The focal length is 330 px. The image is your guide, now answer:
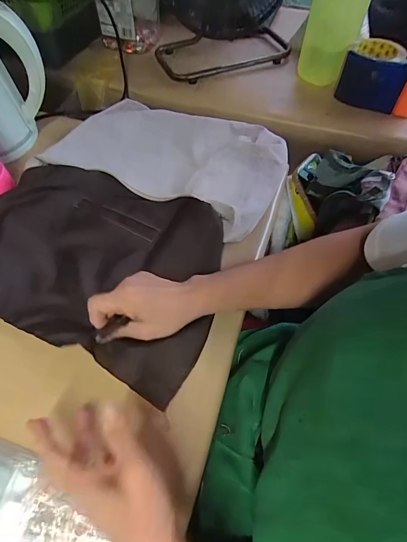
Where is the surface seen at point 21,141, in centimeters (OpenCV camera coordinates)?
(-31.4, -22.1, 55.5)

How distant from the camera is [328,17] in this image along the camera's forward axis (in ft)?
2.236

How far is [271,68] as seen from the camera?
0.764m

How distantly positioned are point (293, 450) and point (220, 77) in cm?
72.8

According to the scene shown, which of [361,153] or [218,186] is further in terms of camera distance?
[361,153]

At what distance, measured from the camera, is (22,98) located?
0.543m

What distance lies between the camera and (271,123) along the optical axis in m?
0.684

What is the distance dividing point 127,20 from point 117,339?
0.722 meters

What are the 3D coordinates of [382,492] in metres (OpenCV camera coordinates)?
(0.088, 0.111, 0.165)

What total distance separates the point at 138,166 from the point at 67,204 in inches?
5.73

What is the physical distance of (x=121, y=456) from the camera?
0.790 ft

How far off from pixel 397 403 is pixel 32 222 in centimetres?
45.8

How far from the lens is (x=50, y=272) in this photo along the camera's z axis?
425mm

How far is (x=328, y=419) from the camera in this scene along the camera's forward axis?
21.5 centimetres

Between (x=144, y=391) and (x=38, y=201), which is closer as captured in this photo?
(x=144, y=391)

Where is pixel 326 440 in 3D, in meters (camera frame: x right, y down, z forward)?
(0.076, 0.108, 0.207)

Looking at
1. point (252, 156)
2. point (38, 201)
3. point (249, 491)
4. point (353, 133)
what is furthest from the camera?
point (353, 133)

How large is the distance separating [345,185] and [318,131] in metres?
0.171

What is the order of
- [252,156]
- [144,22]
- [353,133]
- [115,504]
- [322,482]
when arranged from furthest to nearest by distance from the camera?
1. [144,22]
2. [353,133]
3. [252,156]
4. [115,504]
5. [322,482]

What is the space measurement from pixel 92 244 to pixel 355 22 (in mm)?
725

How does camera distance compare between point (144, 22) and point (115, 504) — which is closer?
point (115, 504)

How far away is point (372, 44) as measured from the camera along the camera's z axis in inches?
27.00

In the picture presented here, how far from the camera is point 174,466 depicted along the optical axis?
0.319m
